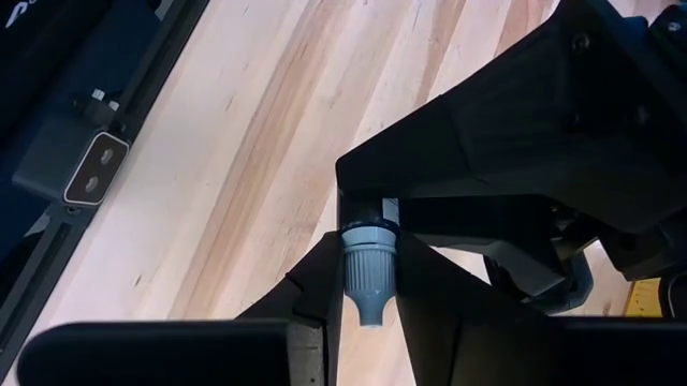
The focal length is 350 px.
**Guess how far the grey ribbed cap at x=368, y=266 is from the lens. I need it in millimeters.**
93 millimeters

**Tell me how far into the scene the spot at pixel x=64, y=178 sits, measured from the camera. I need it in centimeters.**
17.8 centimeters

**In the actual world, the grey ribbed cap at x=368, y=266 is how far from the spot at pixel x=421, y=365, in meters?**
0.026 meters

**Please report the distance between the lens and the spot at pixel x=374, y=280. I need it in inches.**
3.6 inches

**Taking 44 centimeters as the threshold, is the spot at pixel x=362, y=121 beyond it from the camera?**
No

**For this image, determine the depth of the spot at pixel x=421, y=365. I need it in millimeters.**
79 millimeters

